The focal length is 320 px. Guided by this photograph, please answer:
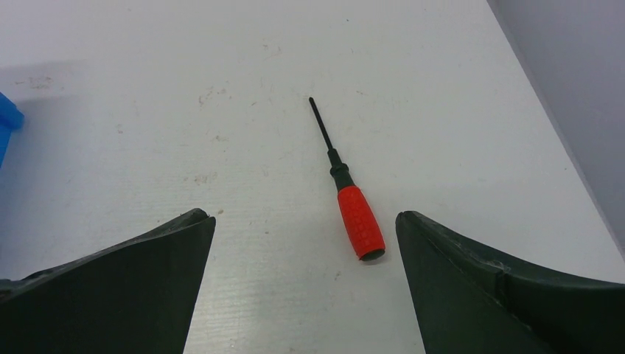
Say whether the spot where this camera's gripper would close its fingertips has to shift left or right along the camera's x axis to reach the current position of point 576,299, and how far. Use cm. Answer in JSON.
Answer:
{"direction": "right", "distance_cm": 4.6}

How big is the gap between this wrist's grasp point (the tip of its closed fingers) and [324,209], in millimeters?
114

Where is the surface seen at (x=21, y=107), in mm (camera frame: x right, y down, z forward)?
(-285, -68, 312)

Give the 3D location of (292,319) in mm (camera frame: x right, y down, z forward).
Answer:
(-12, 100, 223)

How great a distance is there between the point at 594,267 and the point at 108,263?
31.6 centimetres

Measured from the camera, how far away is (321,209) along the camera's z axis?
10.32 inches

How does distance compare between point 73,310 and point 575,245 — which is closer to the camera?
point 73,310

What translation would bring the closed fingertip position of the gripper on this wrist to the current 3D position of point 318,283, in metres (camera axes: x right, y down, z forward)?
(0.009, 0.060, 0.085)

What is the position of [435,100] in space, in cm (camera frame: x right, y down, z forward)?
(12.5, -7.6, 31.8)

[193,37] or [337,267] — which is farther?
[193,37]

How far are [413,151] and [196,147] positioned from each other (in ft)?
0.645

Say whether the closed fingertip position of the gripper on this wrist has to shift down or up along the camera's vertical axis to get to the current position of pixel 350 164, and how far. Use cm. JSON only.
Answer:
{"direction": "up", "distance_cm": 2.9}

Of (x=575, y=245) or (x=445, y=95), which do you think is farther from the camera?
(x=445, y=95)

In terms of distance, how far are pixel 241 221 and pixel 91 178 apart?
140 mm

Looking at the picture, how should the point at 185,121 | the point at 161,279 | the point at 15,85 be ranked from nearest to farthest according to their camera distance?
the point at 161,279 → the point at 185,121 → the point at 15,85

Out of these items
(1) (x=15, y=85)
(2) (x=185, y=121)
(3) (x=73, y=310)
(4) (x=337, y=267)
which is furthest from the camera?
(1) (x=15, y=85)

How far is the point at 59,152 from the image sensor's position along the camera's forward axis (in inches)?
11.31

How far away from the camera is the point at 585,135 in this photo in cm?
30.1

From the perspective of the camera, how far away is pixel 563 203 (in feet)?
0.872

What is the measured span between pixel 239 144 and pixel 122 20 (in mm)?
237

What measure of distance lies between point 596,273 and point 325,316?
0.208 m

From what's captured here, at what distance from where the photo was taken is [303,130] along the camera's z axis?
30.0 cm

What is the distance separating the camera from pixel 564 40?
322 millimetres

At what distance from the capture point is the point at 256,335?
218 millimetres

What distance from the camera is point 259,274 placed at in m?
0.237

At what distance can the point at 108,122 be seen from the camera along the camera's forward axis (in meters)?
0.303

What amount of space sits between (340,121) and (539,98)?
22.6 centimetres
